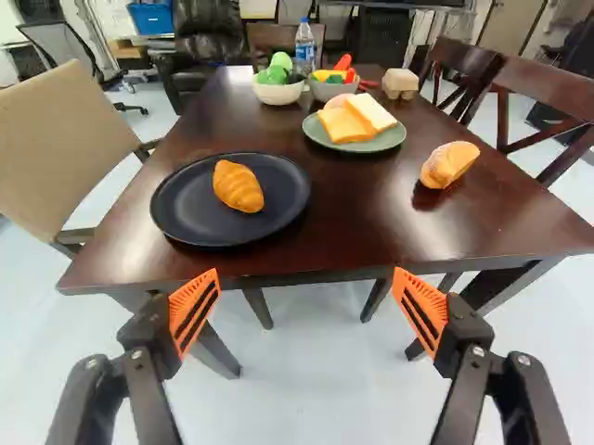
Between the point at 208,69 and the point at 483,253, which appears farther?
the point at 208,69

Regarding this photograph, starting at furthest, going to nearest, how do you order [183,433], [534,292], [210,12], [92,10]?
[92,10] > [210,12] > [534,292] > [183,433]

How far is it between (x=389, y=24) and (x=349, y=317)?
3.656 m

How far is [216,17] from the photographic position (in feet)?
7.213

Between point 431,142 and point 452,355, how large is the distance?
1.827ft

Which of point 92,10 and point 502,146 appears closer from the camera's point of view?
point 502,146

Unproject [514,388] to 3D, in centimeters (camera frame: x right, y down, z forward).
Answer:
(9.3, 7.1, 9.5)

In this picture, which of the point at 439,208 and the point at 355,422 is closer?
the point at 439,208

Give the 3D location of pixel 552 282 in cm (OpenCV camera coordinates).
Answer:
(123.8, 25.9, 107.6)

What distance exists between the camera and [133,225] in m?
0.328

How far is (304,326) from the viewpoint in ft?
2.919

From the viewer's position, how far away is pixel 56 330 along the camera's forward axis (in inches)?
33.47

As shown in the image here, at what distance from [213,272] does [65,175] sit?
66.8 cm

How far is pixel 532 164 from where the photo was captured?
190.1 cm

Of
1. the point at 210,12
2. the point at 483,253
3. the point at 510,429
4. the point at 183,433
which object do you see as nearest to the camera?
the point at 510,429

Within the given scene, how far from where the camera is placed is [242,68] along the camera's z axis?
102.3 centimetres

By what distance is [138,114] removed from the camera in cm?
251.8

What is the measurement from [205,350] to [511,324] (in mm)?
1198

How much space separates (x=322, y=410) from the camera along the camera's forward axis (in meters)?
0.713

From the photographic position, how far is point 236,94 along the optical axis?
2.495ft

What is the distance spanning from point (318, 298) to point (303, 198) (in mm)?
708

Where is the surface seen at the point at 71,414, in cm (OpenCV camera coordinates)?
(-9.1, 7.1, 7.9)

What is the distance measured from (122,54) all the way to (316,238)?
4214 mm
